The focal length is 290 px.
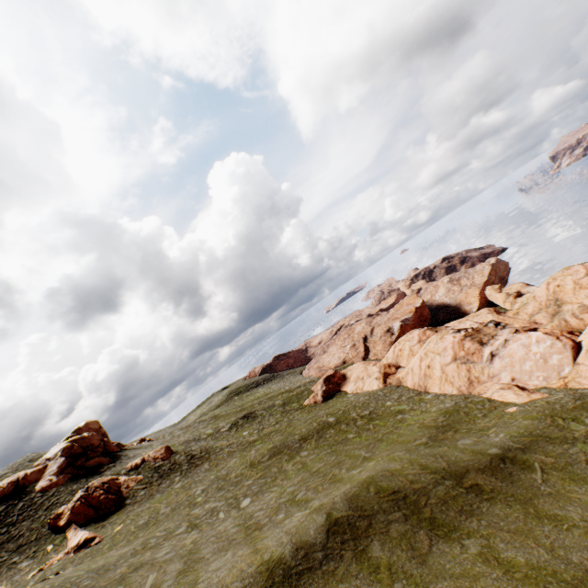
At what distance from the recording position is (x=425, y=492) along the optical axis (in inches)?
572

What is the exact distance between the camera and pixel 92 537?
1016 inches

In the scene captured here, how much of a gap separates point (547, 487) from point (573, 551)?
160 inches

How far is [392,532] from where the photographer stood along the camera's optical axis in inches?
496

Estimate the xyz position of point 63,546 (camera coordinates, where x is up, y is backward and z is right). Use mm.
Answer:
(-22665, -26422, -20683)

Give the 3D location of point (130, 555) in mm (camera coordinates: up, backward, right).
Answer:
(-16920, -19031, -10556)

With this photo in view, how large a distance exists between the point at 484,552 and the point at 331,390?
1678 inches

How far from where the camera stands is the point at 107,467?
38062 millimetres

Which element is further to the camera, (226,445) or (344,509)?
(226,445)

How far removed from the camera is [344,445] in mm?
28125

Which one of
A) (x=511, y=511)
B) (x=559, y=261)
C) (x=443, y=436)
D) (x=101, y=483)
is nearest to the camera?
(x=511, y=511)

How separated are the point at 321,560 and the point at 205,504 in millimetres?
17698

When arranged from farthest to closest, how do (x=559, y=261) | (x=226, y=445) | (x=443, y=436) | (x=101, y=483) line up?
(x=559, y=261) > (x=226, y=445) > (x=101, y=483) > (x=443, y=436)

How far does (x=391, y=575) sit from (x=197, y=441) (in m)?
38.4

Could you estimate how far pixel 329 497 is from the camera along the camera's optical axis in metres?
16.8

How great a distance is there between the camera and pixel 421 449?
65.8ft

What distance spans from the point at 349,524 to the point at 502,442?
11.4 meters

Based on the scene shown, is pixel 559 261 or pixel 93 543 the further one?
pixel 559 261

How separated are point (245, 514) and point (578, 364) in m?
28.7

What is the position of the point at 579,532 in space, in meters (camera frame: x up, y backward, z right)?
(-8.59, -10.59, 10.28)

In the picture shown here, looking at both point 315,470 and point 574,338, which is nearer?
point 315,470

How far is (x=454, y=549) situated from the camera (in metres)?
11.2

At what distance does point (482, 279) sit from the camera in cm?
7825
